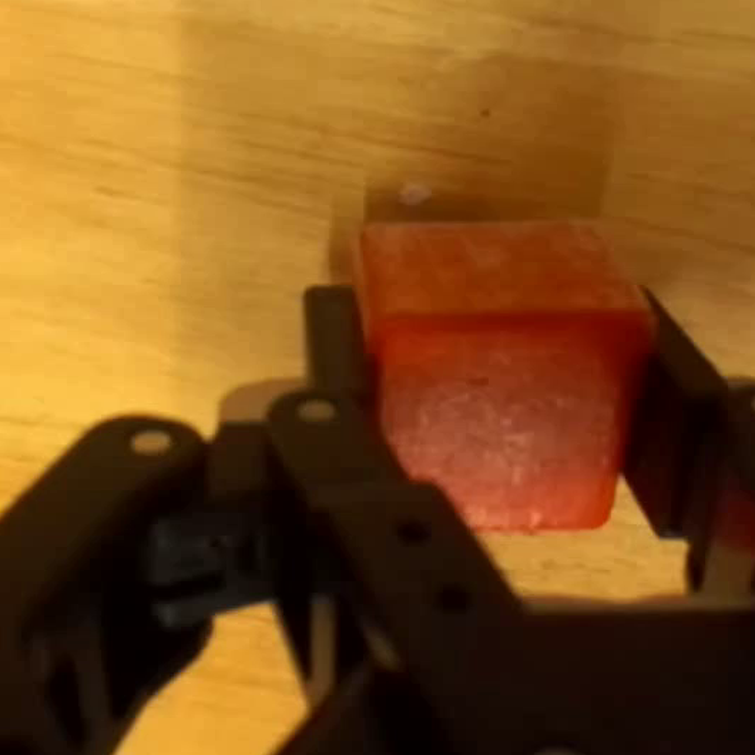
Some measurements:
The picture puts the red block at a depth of 13.4 cm.
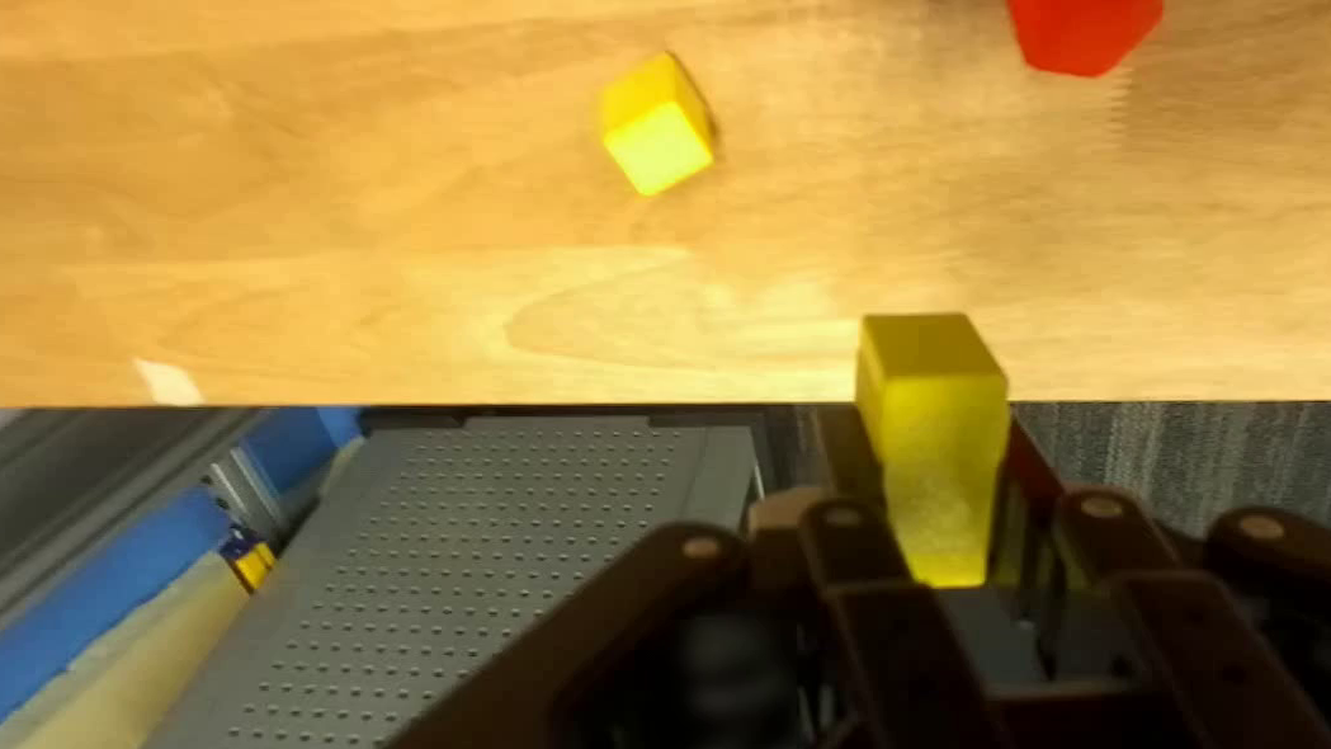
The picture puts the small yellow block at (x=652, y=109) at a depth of 28.1 cm.
